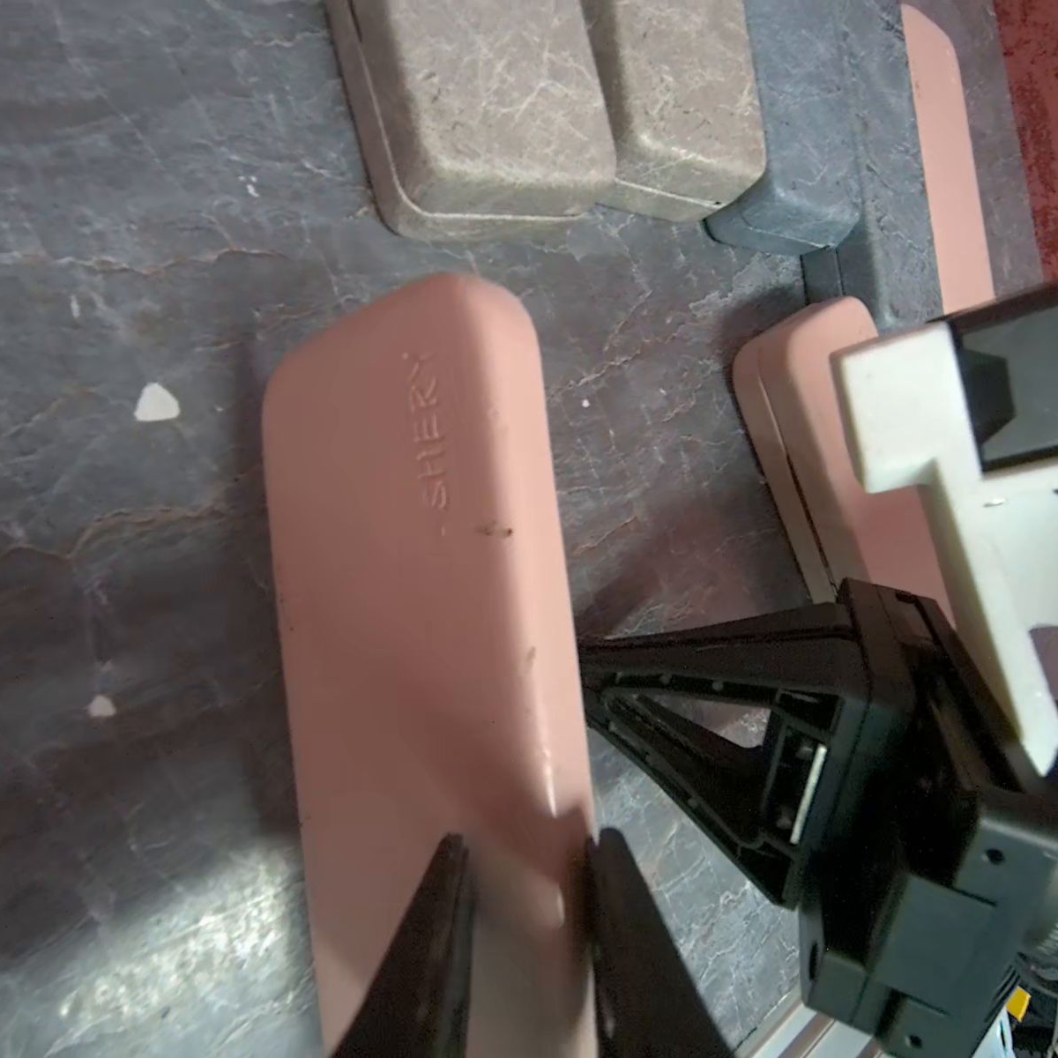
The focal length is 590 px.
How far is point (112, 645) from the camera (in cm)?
12.9
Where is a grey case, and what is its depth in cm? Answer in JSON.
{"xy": [470, 78], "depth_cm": 15.0}
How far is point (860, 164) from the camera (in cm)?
25.5
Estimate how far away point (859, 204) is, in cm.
25.2
